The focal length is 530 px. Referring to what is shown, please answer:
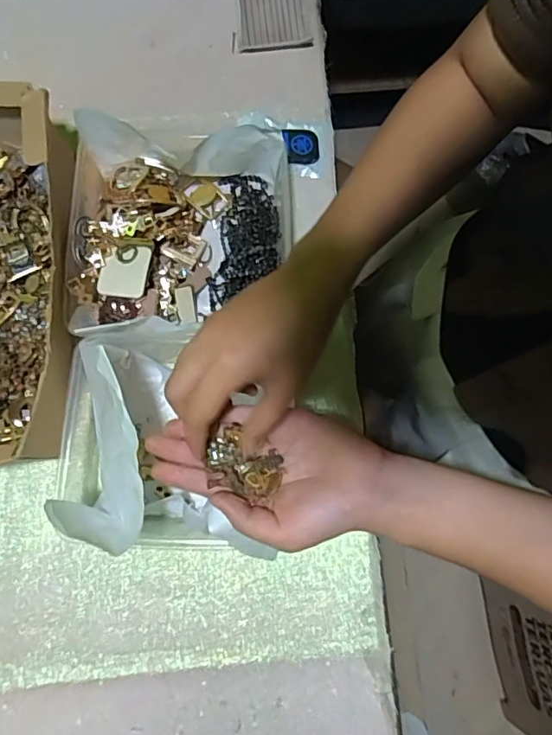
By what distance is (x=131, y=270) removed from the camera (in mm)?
453

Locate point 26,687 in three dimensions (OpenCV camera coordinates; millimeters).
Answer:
(-206, 257, 456)

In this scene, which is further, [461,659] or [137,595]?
[461,659]

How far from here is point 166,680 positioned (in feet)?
1.52

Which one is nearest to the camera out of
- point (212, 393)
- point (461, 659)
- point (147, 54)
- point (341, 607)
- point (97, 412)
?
point (212, 393)

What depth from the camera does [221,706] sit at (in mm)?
464

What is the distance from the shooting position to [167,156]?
0.48m

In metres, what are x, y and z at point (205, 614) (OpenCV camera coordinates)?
(-0.062, 0.205, 0.474)

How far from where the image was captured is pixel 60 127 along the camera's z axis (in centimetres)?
52.1

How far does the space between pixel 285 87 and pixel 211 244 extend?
0.671 ft

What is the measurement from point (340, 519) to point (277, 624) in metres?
0.20

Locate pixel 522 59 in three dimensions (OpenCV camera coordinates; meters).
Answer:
(0.139, -0.176, 0.286)

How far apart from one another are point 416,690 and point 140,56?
122.3 centimetres

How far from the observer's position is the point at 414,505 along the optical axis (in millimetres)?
338

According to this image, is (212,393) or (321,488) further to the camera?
(321,488)

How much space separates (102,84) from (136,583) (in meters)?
0.51

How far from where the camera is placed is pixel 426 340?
1.520 feet

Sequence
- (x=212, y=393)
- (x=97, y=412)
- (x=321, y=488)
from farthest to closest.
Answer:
1. (x=97, y=412)
2. (x=321, y=488)
3. (x=212, y=393)

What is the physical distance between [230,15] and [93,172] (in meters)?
0.24

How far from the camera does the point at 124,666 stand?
46.4cm

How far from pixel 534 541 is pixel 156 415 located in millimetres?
309

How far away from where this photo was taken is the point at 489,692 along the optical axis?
115.2 cm

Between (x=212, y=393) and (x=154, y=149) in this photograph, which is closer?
(x=212, y=393)
